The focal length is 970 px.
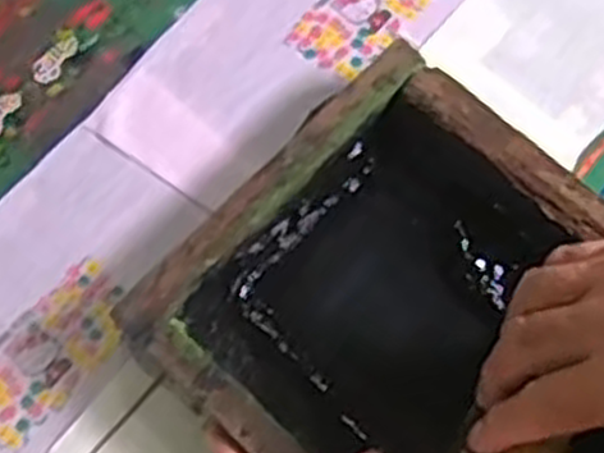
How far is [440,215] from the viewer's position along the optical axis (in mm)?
513

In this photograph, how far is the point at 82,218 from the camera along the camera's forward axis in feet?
1.750

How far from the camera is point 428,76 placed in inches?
20.05

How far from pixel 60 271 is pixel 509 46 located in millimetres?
282

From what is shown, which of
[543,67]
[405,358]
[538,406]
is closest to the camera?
[538,406]

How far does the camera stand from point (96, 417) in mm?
491

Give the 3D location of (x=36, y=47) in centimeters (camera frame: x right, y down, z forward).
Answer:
(-15.6, -10.5, 57.7)

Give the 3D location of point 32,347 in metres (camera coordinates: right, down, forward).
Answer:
(-0.140, 0.063, 0.507)

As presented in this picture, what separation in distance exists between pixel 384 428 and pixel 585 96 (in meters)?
0.222

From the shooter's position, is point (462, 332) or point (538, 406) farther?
point (462, 332)

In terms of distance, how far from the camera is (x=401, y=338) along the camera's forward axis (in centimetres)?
49.7

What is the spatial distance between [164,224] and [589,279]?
23.8cm

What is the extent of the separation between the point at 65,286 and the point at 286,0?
0.210 meters

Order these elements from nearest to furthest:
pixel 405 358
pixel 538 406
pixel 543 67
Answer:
pixel 538 406 → pixel 405 358 → pixel 543 67

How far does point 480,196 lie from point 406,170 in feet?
0.136

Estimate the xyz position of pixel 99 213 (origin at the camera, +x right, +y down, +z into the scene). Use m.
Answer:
(-0.111, -0.007, 0.534)

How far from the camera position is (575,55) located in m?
0.558

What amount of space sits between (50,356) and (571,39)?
1.114 feet

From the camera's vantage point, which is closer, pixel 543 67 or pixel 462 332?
pixel 462 332

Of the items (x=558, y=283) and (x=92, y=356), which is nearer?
(x=558, y=283)

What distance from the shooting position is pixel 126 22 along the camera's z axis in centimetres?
57.8

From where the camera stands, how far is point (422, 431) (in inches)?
18.60

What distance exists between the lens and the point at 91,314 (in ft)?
1.680
